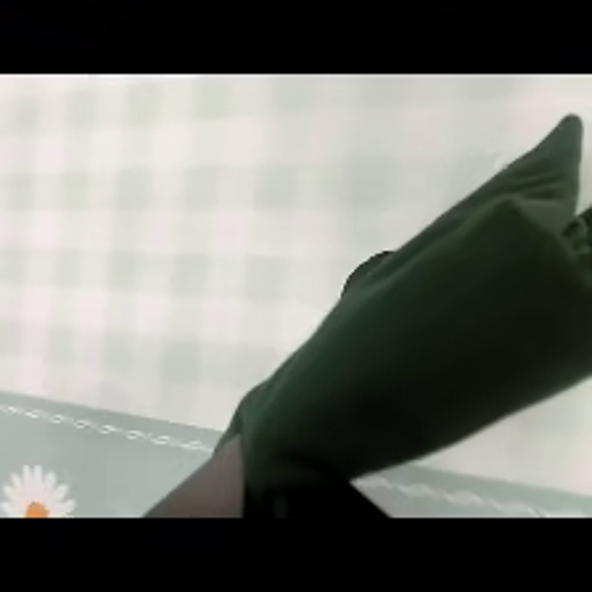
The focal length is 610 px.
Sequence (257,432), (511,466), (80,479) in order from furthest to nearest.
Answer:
(80,479)
(511,466)
(257,432)

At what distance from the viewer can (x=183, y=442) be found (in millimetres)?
571

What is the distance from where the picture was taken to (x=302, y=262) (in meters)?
0.51

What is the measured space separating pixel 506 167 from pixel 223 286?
248 mm

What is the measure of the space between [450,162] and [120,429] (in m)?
0.39

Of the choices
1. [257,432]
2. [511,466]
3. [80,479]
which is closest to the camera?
[257,432]

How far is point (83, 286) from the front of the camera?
0.62 m

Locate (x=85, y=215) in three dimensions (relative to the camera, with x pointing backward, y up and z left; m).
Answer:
(-0.613, 0.115, 0.173)

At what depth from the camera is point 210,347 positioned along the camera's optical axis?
55.4 cm

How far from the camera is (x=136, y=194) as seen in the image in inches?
22.90

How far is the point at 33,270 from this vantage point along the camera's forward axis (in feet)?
2.14

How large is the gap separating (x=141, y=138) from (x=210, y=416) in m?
0.27

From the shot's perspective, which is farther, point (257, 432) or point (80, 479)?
point (80, 479)

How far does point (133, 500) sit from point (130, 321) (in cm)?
18.0

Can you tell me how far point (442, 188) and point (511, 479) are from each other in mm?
219

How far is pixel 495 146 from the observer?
1.410 feet

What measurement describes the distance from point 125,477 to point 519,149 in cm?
45.6

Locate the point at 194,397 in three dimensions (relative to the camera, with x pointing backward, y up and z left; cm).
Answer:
(-56.5, -6.4, 5.9)

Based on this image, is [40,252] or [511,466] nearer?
[511,466]

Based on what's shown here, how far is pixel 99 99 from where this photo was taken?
60.3 centimetres

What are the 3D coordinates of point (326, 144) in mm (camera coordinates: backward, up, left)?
(-489, 150, -56)

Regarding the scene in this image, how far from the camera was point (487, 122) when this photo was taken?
17.02 inches
